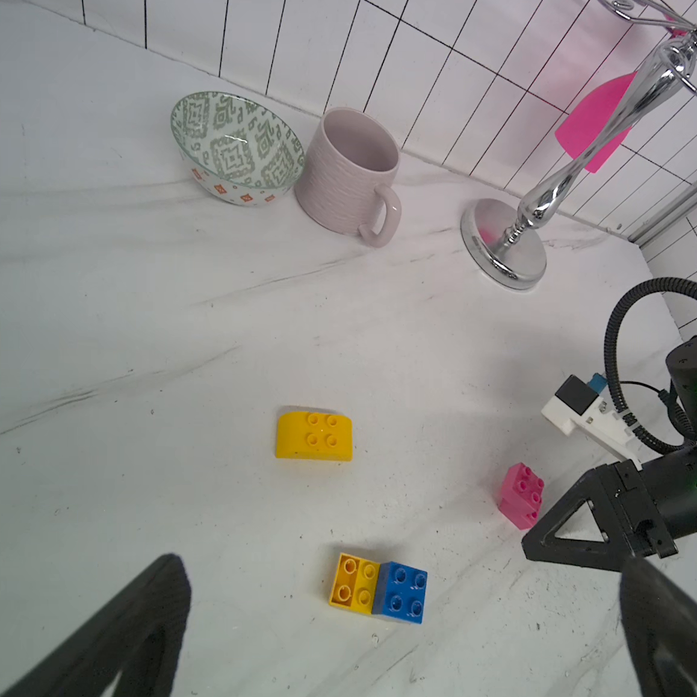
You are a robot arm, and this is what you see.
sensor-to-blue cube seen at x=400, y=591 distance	11.5 inches
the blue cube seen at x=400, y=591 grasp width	1.5 inches
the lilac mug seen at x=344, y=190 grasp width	3.5 inches
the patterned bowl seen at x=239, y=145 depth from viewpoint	16.2 inches
